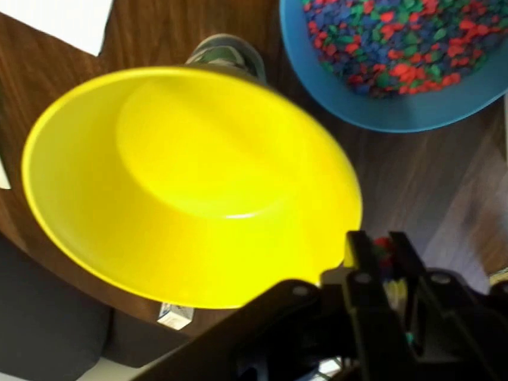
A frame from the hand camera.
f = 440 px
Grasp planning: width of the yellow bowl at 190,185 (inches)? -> 6.7 inches.
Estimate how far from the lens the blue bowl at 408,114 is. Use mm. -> 335 millimeters.
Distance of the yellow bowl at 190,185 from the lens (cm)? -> 30.7 centimeters.
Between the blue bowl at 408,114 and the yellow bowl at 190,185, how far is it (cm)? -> 17.2 centimeters.
